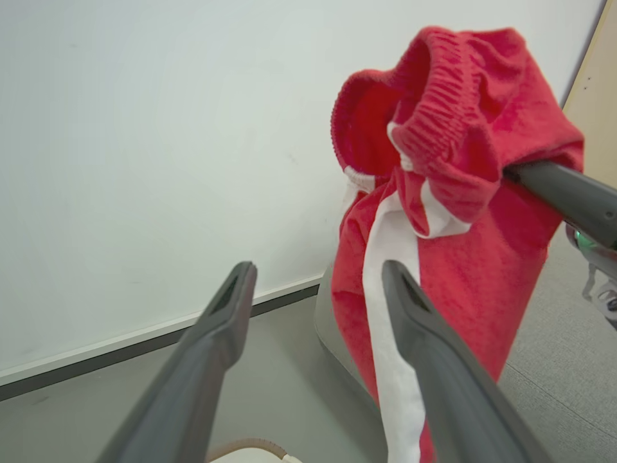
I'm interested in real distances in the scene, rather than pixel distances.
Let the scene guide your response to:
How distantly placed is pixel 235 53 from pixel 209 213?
0.311 m

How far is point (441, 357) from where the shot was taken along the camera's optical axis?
66mm

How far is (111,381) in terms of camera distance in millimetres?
652

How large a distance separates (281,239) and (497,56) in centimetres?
71.4

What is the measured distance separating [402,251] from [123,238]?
1.940ft

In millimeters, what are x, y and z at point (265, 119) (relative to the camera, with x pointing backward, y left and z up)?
(-659, 89, 230)

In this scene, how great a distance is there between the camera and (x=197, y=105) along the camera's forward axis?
0.573 meters

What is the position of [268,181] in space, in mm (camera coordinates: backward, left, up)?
(-724, 91, 113)

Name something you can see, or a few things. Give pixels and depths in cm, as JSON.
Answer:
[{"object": "red garment", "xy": [479, 271], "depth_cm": 16.4}]

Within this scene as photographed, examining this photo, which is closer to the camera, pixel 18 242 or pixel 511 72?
pixel 511 72

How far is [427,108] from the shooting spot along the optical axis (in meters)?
0.120

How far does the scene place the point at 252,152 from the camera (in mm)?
672

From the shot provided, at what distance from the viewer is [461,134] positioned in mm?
121

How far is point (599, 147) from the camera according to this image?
1.172 meters

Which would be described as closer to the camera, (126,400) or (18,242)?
(18,242)

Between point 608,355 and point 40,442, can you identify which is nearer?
point 608,355

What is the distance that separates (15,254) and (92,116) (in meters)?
0.263

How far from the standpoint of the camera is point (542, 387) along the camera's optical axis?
0.366 metres
